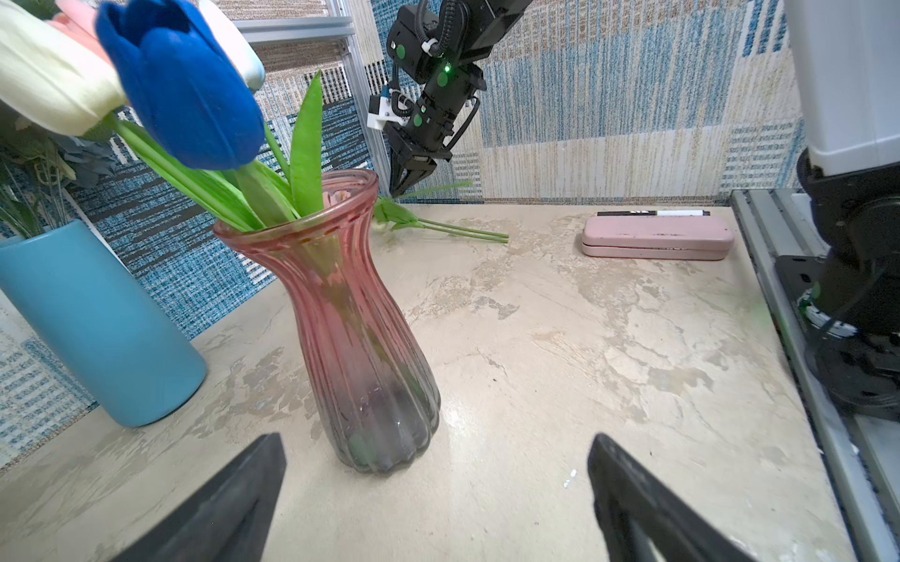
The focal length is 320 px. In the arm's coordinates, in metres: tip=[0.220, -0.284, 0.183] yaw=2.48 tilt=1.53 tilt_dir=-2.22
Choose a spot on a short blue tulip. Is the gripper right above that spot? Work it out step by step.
Short blue tulip: pixel (192, 100)
Spot straight below the gripper: below the image
Gap right in the image ≈ -0.045 m
Gap up in the image ≈ 0.043 m
Image right, in the arm's axes = (cos(yaw), sin(yaw)) = (cos(2.48), sin(2.48)) = (-0.789, 0.614)
Image up, in the arm's axes = (-sin(yaw), cos(yaw)) = (-0.614, -0.789)
Move = gap right · image right + gap up · image up = -0.045 · (-0.789, 0.614) + 0.043 · (-0.614, -0.789) = (0.009, -0.062) m
Goal = tip + move = (0.220, -0.284) + (0.009, -0.062) = (0.229, -0.346) m
Length of the move = √(0.009² + (-0.062)²) = 0.063 m
Lined up (within 0.02 m)? 0.063 ≥ 0.02, so no
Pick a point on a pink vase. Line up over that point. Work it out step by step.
Pink vase: pixel (376, 395)
Spot straight below the gripper: below the image
Gap right in the image ≈ -0.060 m
Gap up in the image ≈ 0.104 m
Image right, in the arm's axes = (cos(yaw), sin(yaw)) = (cos(2.48), sin(2.48)) = (-0.789, 0.614)
Image up, in the arm's axes = (-sin(yaw), cos(yaw)) = (-0.614, -0.789)
Move = gap right · image right + gap up · image up = -0.060 · (-0.789, 0.614) + 0.104 · (-0.614, -0.789) = (-0.017, -0.119) m
Goal = tip + move = (0.220, -0.284) + (-0.017, -0.119) = (0.203, -0.403) m
Length of the move = √((-0.017)² + (-0.119)²) = 0.120 m
Lined up already (within 0.02 m)? 0.120 ≥ 0.02, so no
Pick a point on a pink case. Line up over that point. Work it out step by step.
Pink case: pixel (614, 237)
Spot straight below the gripper: below the image
Gap right in the image ≈ 0.232 m
Gap up in the image ≈ 0.344 m
Image right, in the arm's axes = (cos(yaw), sin(yaw)) = (cos(2.48), sin(2.48)) = (-0.789, 0.614)
Image up, in the arm's axes = (-sin(yaw), cos(yaw)) = (-0.614, -0.789)
Move = gap right · image right + gap up · image up = 0.232 · (-0.789, 0.614) + 0.344 · (-0.614, -0.789) = (-0.394, -0.129) m
Goal = tip + move = (0.220, -0.284) + (-0.394, -0.129) = (-0.174, -0.413) m
Length of the move = √((-0.394)² + (-0.129)²) = 0.415 m
Lined up already (within 0.02 m)? 0.415 ≥ 0.02, so no
